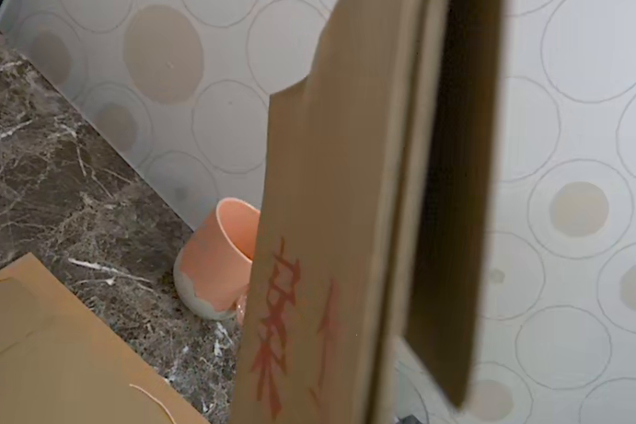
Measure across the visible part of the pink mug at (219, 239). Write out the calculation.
Real span ≈ 11.6 cm
Opposite edges: (201, 316), (230, 198)
Span in pixels = √((230 - 201)² + (316 - 198)²) = 122 px
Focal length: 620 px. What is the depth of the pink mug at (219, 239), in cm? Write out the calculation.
Distance from the camera = focal length · real span / span in pixels = 620 · 11.6 / 122 = 59.0 cm
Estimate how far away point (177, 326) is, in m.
0.61
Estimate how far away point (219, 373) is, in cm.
61.0
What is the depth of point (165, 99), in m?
0.76
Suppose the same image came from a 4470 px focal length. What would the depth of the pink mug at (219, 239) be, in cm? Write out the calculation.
Distance from the camera = focal length · real span / span in pixels = 4470 · 11.6 / 122 = 425.0 cm
